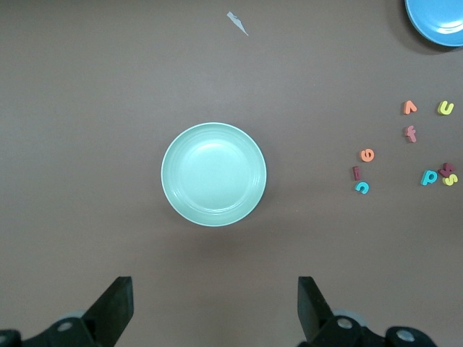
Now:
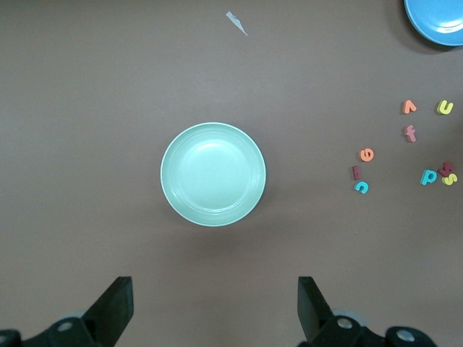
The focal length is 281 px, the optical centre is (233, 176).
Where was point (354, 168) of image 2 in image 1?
[354, 168]
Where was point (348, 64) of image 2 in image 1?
[349, 65]
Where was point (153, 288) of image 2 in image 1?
[154, 288]
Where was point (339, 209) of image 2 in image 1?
[340, 209]
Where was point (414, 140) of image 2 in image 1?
[414, 141]
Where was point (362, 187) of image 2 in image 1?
[362, 187]
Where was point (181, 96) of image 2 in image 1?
[181, 96]
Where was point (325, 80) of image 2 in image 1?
[326, 80]
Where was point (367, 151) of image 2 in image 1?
[368, 151]
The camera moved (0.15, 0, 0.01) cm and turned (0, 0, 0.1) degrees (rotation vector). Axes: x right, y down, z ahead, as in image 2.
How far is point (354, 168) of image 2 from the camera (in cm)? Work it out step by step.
Match in image 1: (354, 168)
Lens distortion: small
Without the rotation = (354, 168) rotated by (0, 0, -0.1) degrees = (354, 168)
Shift in x = 354 − 354 = 0 px, too small to triangulate
Depth ≈ 55.8 cm
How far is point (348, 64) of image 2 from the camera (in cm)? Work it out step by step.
Match in image 1: (349, 65)
Lens distortion: small
Without the rotation = (349, 65) rotated by (0, 0, -0.1) degrees = (349, 65)
Shift in x = 349 − 348 = 1 px, too small to triangulate
Depth ≈ 53.2 cm
